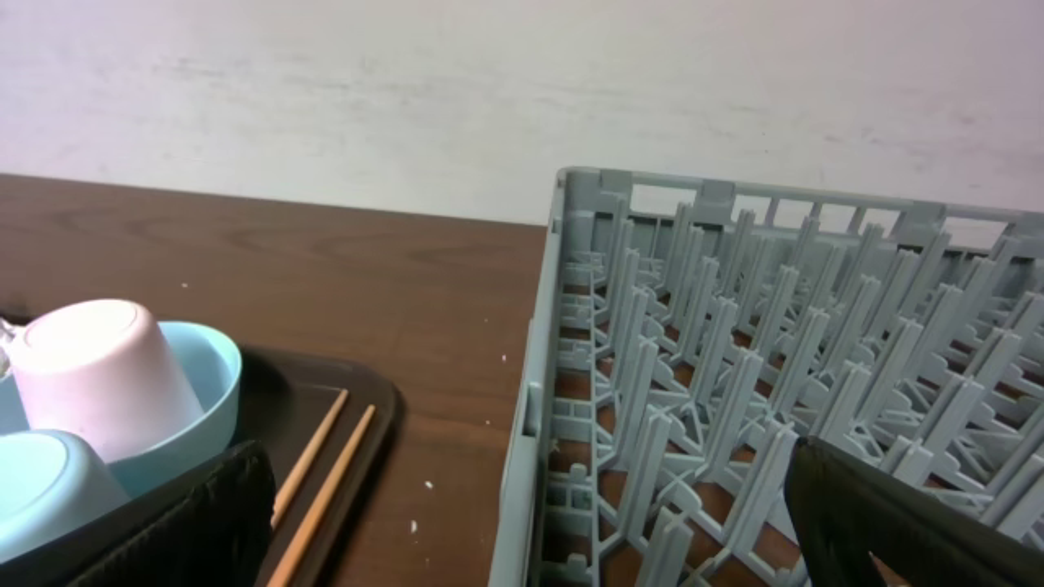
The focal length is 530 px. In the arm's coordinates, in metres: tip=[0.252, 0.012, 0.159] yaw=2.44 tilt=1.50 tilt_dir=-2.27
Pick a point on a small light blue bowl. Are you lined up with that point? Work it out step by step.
Small light blue bowl: at (204, 349)
Spot straight below the gripper: below the image
Offset right in the image ≈ -0.186 m
Offset up in the image ≈ 0.192 m
Image right, in the arm's axes = (cos(yaw), sin(yaw)) = (cos(2.44), sin(2.44)) = (-0.764, 0.645)
Image up, in the arm's axes = (-sin(yaw), cos(yaw)) = (-0.645, -0.764)
Move = offset right × image right + offset up × image up = -0.186 × (-0.764, 0.645) + 0.192 × (-0.645, -0.764) = (0.018, -0.267) m
Goal = tip + move = (0.252, 0.012) + (0.018, -0.267) = (0.270, -0.255) m
Length of the move = √(0.018² + (-0.267)²) = 0.268 m
Lined up (within 0.02 m)? 0.268 ≥ 0.02, so no
